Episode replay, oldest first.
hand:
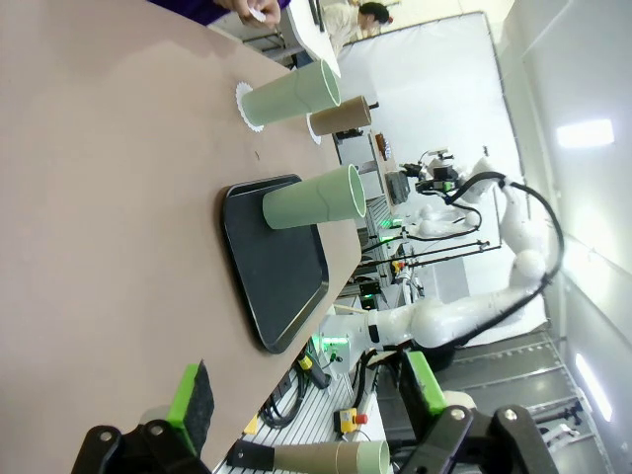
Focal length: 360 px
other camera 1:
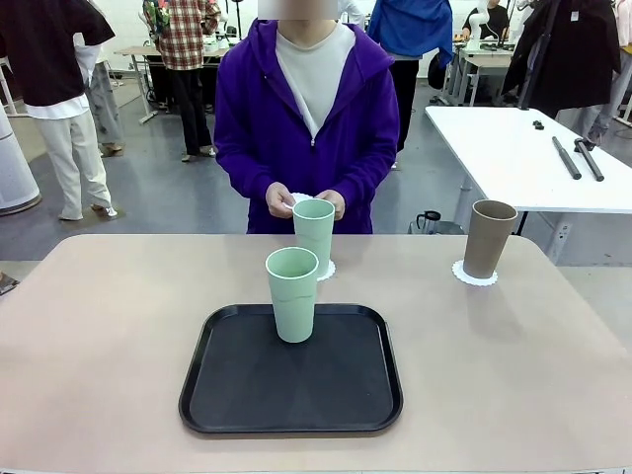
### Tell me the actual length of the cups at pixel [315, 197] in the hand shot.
Approximately 17.0cm.

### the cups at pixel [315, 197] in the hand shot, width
I'd estimate 7.2cm.

